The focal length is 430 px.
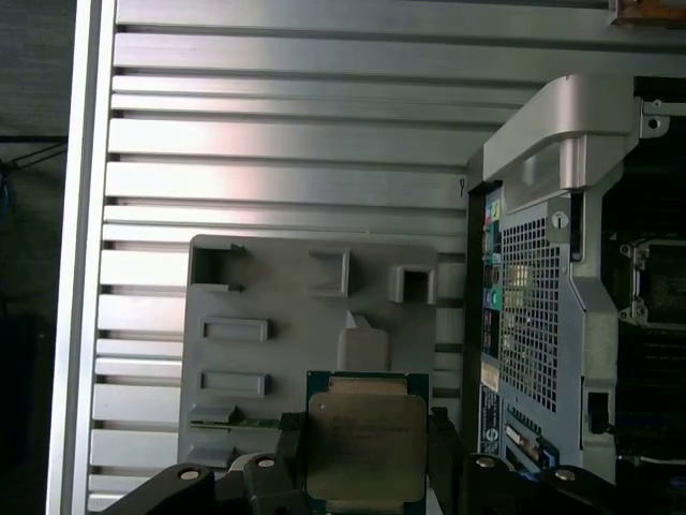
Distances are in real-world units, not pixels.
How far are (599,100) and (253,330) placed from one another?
0.947 ft

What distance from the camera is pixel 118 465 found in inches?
14.63

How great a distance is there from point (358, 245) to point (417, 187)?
0.075 m

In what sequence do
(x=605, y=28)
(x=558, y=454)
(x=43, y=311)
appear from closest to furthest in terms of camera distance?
(x=558, y=454), (x=605, y=28), (x=43, y=311)

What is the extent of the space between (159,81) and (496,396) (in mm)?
409

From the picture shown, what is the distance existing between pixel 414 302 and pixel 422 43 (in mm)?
236

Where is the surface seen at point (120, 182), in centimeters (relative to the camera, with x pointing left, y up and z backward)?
(20.0, 7.2, -38.3)

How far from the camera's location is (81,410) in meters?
0.373

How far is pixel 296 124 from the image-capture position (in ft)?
1.261

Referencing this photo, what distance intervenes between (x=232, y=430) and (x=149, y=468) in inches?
3.28

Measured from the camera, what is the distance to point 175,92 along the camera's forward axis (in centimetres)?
38.6

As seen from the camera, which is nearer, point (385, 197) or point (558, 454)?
point (558, 454)

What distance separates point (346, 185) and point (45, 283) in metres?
1.228

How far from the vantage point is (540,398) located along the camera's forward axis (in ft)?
0.816

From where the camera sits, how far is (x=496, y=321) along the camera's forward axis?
326mm

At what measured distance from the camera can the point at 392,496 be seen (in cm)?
14.9

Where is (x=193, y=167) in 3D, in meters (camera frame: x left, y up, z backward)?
(0.133, 0.085, -0.383)

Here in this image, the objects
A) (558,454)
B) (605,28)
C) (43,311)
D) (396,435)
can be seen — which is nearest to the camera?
(396,435)

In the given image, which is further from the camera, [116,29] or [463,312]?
[116,29]

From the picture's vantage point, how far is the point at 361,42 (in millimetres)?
388

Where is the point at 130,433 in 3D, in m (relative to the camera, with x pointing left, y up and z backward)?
(0.186, -0.152, -0.373)

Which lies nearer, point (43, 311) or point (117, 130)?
point (117, 130)

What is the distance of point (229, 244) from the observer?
33.8 cm
